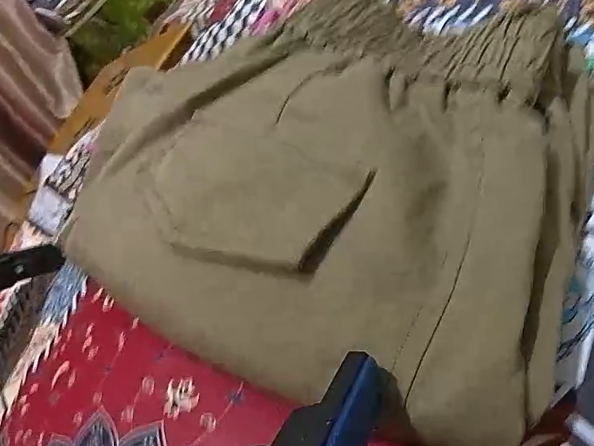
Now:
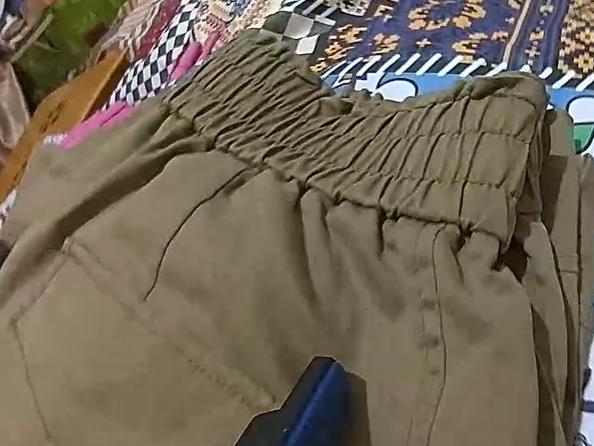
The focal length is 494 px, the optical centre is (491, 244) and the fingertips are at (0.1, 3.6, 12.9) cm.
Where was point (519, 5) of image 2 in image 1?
out of view
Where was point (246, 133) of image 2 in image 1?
[348, 41]
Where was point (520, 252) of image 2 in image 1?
[544, 119]
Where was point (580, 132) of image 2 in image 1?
[593, 64]
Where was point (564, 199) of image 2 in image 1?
[578, 94]
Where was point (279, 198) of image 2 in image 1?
[374, 74]
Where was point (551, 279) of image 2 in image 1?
[565, 128]
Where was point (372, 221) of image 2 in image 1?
[440, 88]
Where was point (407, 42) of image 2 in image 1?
[464, 0]
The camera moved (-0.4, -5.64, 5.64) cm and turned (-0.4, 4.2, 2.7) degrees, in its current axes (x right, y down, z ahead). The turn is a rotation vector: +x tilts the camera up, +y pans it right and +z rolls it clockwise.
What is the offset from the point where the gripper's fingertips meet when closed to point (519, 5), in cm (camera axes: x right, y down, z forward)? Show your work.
In image 1: out of view, so can't triangulate
Depth ≈ 25.1 cm
Right of the camera ≈ 1.5 cm
Down from the camera ≈ -13.3 cm
From the fingertips = (right, down, depth) - fingertips = (1.5, -13.3, 25.1) - (0.1, 3.6, 12.9) = (1.4, -16.9, 12.2) cm
Between the fingers? no
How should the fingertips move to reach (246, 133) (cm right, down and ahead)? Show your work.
In image 1: (348, 41)
Lens distortion: too large to triangulate
Depth ≈ 15.5 cm
Right of the camera ≈ -8.6 cm
Down from the camera ≈ -3.9 cm
From the fingertips = (right, down, depth) - fingertips = (-8.6, -3.9, 15.5) - (0.1, 3.6, 12.9) = (-8.7, -7.5, 2.6) cm
Between the fingers? no
